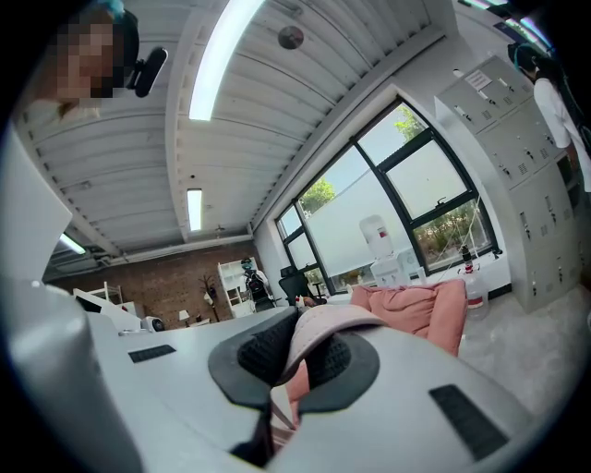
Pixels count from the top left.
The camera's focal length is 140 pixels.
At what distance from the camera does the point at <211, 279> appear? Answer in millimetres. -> Roughly 3248 millimetres.
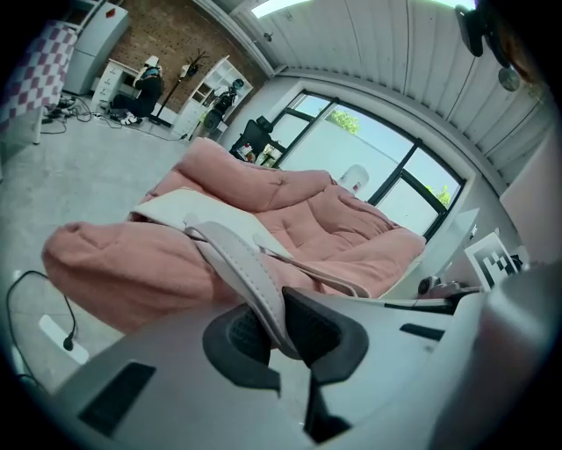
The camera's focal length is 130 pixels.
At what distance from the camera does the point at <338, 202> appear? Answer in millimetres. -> Roughly 566 millimetres.
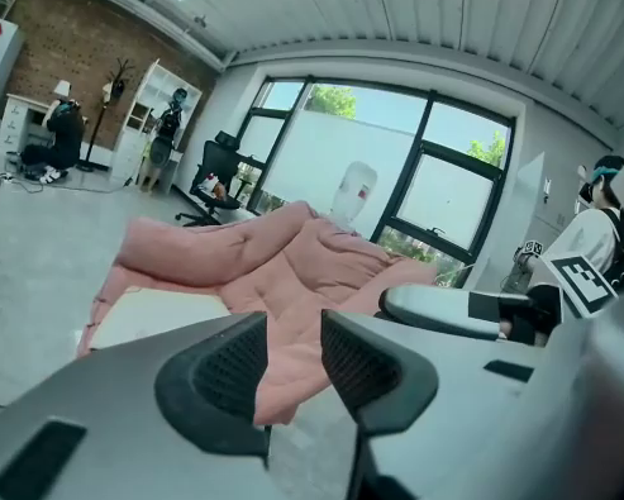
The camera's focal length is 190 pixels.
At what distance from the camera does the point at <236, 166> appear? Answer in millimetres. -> Roughly 2262 millimetres.
